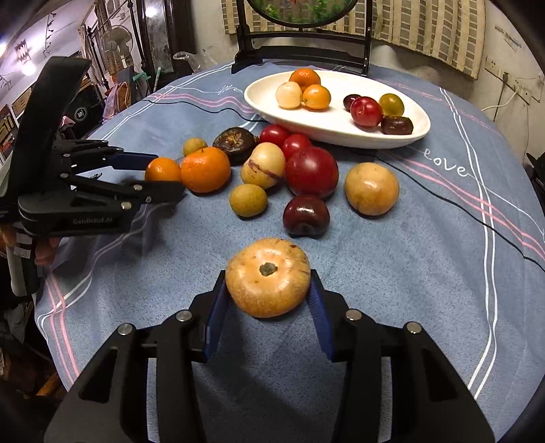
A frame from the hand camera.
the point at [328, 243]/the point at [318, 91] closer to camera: point at [328, 243]
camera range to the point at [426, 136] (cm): 21
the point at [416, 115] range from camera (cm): 21
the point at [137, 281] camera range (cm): 13
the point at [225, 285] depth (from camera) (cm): 11
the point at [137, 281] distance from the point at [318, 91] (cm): 28
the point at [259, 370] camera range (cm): 9
